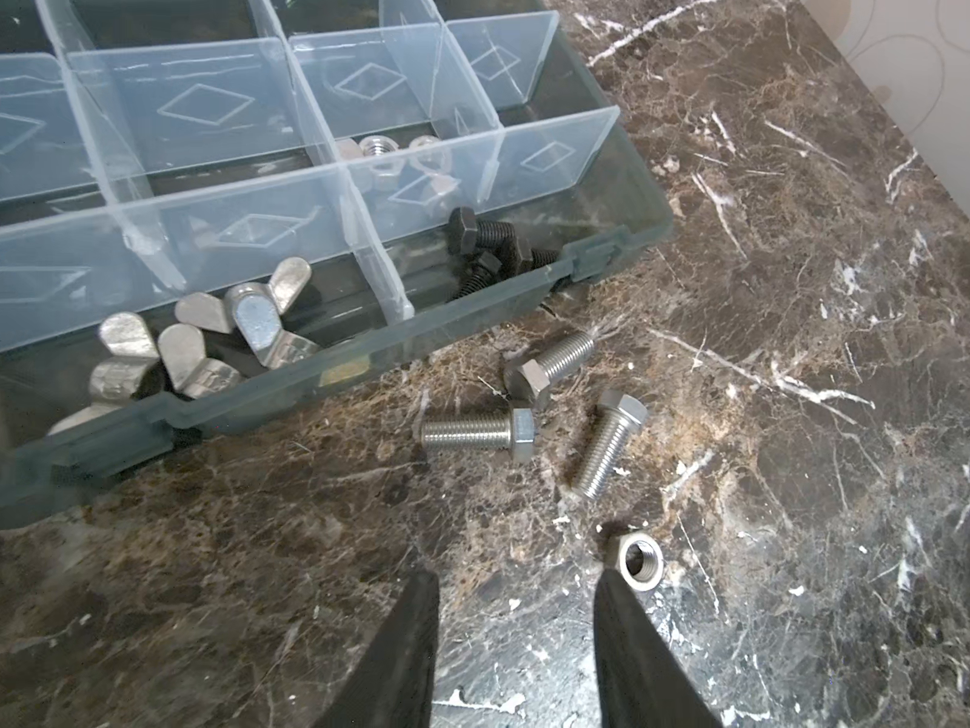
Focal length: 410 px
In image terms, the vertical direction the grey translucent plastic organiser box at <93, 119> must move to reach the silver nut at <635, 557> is down.
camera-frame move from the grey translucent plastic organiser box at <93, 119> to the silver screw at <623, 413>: 20 centimeters to the right, 10 centimeters down and 5 centimeters forward
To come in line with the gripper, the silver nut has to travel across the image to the left.
